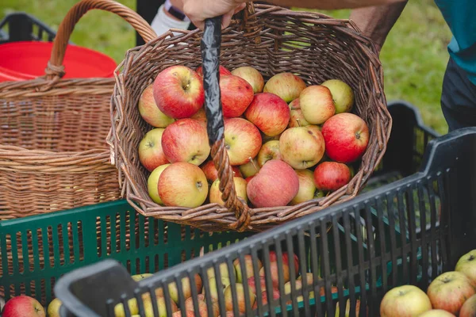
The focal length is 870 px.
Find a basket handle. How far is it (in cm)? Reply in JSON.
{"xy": [219, 121], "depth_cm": 107.1}
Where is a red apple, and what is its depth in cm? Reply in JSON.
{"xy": [178, 92], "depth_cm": 127.6}
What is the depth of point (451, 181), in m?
1.16
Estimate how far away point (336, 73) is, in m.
1.40
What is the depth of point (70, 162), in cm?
132.1
